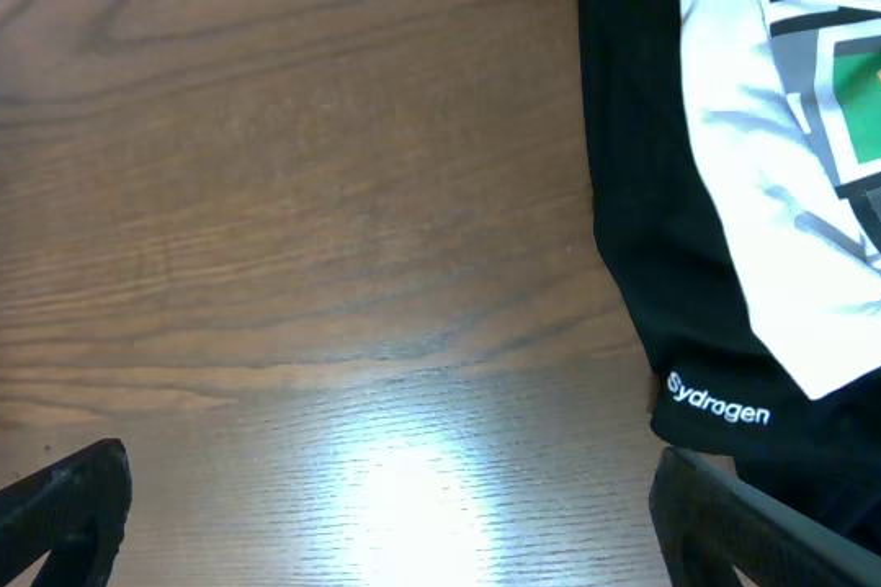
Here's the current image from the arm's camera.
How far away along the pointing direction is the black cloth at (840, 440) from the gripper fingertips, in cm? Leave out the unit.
12.1
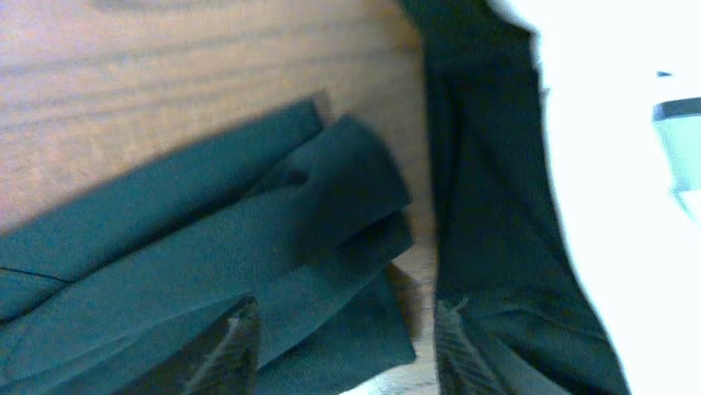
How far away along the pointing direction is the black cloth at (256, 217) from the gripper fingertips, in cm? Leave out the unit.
6.2
